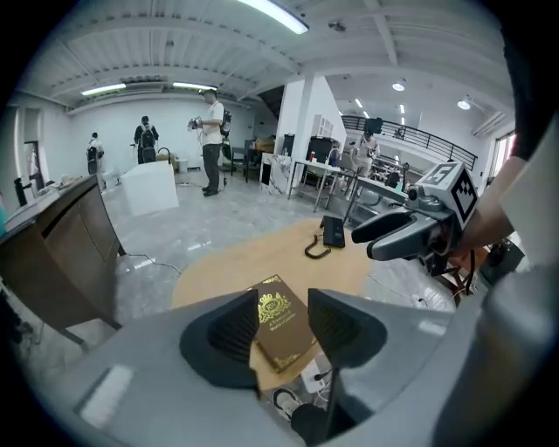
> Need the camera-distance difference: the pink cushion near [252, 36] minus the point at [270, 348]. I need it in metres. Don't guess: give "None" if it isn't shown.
None
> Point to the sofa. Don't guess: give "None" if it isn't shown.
None
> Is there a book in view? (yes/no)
Yes
